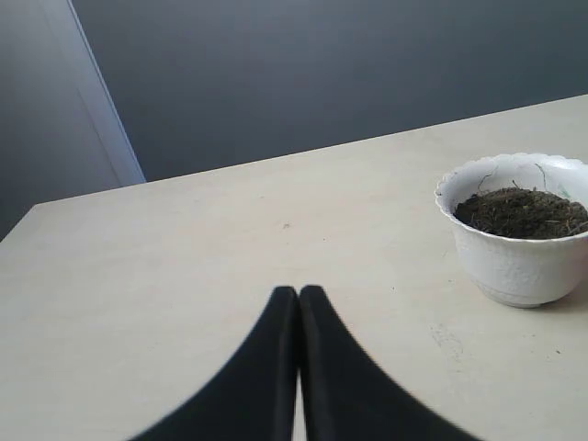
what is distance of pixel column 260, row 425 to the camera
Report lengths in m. 0.061 metres.
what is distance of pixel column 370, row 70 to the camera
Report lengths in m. 0.991 metres.
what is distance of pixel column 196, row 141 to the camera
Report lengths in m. 1.059 metres.
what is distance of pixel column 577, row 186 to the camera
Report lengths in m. 0.388 metres.
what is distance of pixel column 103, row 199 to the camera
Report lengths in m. 0.719 metres.
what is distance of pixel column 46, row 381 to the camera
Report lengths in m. 0.401 metres.
